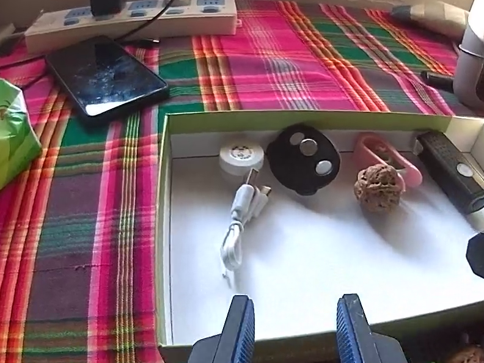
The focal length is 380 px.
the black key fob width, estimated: 46 mm
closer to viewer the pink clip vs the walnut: the walnut
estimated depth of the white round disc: 219 mm
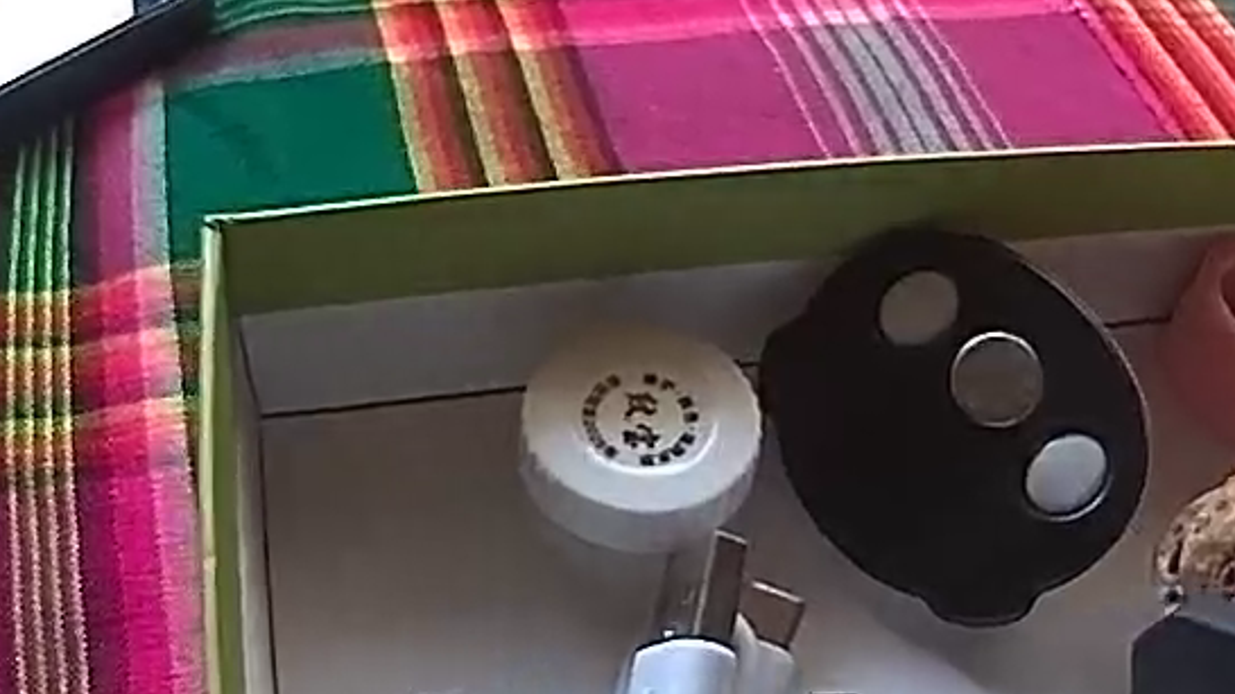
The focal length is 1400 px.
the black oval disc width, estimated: 47 mm
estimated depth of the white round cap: 152 mm
